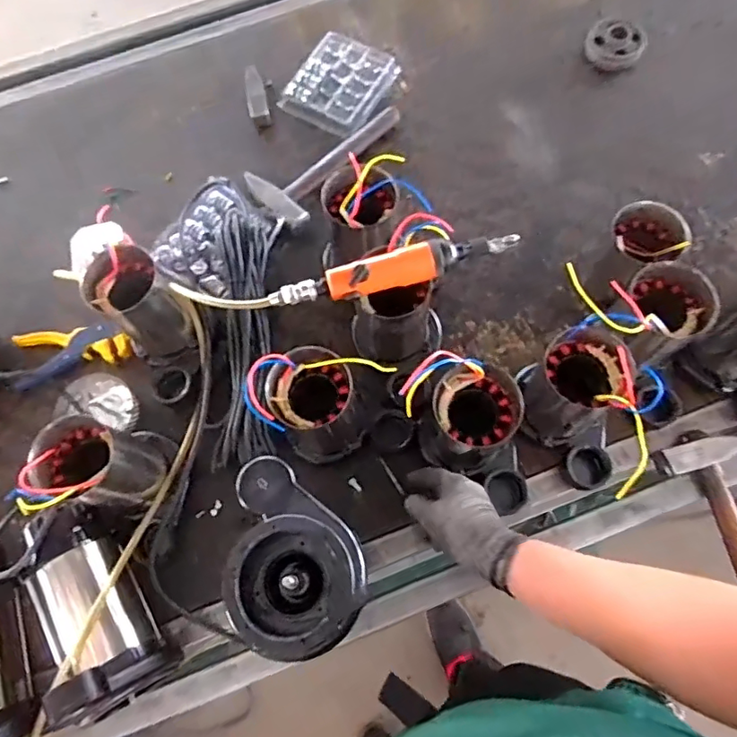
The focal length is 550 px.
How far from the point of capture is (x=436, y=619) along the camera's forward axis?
1.344 m

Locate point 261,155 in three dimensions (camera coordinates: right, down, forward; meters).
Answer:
(-0.178, -0.354, 0.912)

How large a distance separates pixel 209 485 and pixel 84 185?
1.906 feet

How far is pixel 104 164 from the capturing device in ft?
3.080

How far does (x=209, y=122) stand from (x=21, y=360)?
1.619ft

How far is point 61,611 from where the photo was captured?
608mm

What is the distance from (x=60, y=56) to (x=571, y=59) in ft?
3.070

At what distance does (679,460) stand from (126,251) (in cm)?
72.5

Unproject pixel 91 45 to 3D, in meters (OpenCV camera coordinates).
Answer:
(-0.526, -0.612, 1.040)

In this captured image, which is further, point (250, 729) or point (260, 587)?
point (250, 729)

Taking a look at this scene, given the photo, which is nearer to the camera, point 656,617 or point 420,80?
point 656,617

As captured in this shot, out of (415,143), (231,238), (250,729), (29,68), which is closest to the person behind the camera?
(231,238)

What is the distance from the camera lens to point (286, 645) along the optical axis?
44.3 cm

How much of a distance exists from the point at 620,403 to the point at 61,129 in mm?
979

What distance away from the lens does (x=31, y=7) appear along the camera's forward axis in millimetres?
2175

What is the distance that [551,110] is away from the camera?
980 millimetres

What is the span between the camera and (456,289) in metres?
0.790

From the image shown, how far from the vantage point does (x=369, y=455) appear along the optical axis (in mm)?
712

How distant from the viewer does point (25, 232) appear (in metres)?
0.887

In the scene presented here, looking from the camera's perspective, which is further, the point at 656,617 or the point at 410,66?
the point at 410,66

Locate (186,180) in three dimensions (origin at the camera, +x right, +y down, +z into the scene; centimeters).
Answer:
(-31.0, -32.0, 93.4)

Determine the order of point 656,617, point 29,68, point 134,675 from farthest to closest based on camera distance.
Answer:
1. point 29,68
2. point 134,675
3. point 656,617

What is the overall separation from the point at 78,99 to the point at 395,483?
0.842 m
